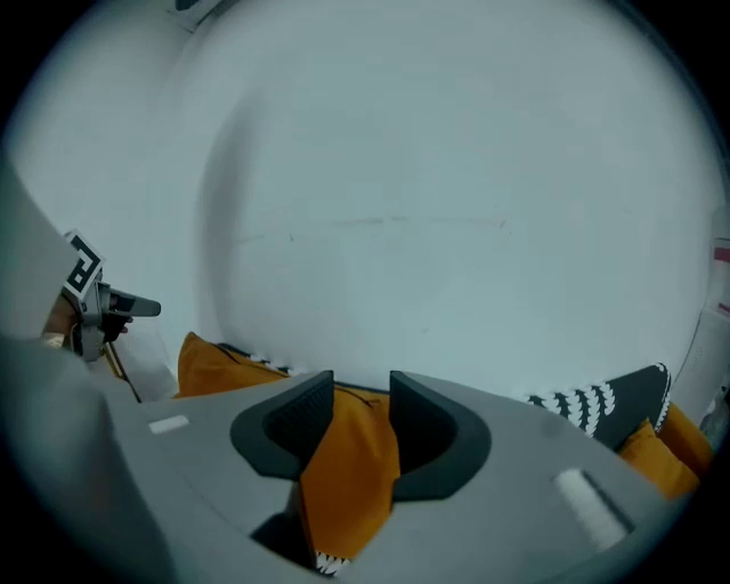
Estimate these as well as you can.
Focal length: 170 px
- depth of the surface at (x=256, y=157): 0.260 metres
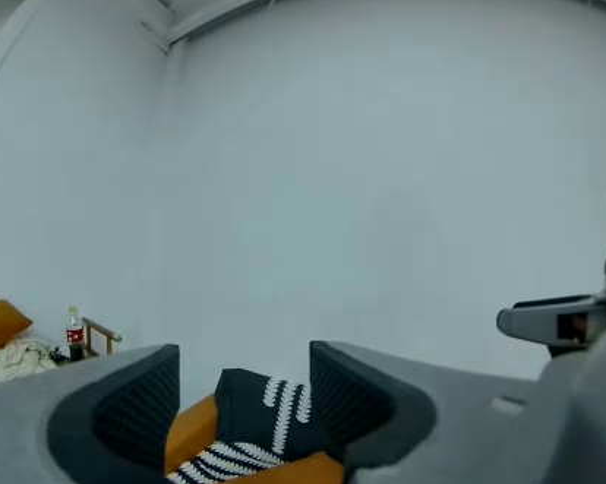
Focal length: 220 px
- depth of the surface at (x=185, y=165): 1.014 metres
